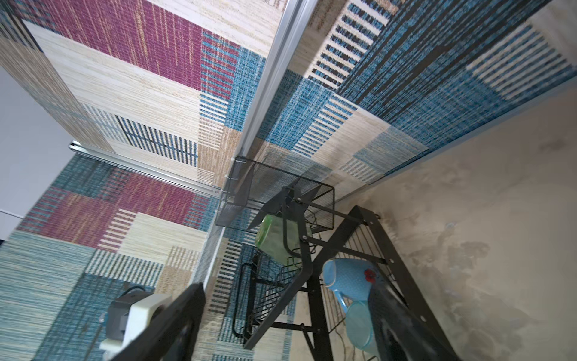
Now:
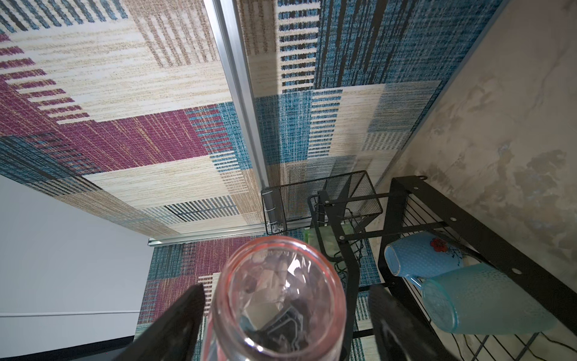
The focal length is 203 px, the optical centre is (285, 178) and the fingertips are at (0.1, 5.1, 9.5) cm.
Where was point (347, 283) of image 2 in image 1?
[296, 278]
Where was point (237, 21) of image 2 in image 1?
out of view
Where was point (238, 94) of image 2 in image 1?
[276, 55]
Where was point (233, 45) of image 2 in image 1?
[303, 9]
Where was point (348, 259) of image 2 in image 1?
[304, 258]
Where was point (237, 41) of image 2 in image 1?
[309, 8]
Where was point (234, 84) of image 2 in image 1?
[279, 44]
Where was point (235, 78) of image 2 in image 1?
[284, 38]
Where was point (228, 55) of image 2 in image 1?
[293, 13]
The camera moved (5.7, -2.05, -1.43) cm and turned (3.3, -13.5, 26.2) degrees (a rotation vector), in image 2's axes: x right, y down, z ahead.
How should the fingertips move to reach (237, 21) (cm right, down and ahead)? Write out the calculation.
Same point in image 1: out of view, so can't triangulate
Estimated depth ~ 22.5 cm
Right of the camera ~ -5.3 cm
Down from the camera ~ -16.3 cm
From the fingertips = (right, down, depth) - fingertips = (-5.3, -16.3, 22.5) - (0.1, 5.1, 9.5) = (-5.4, -21.4, 13.0) cm
If I closed now, would that point be between the fingertips? no
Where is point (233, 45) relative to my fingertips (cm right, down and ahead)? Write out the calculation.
Same point in image 1: (303, 9)
Lens distortion: small, but non-square pixels can throw off triangulation
Estimated depth ~ 24.5 cm
Right of the camera ~ -6.2 cm
Down from the camera ~ -14.9 cm
From the fingertips = (right, down, depth) - fingertips = (-6.2, -14.9, 24.5) - (0.1, 5.1, 9.5) = (-6.3, -20.0, 15.0) cm
If I closed now, would that point be between the fingertips? no
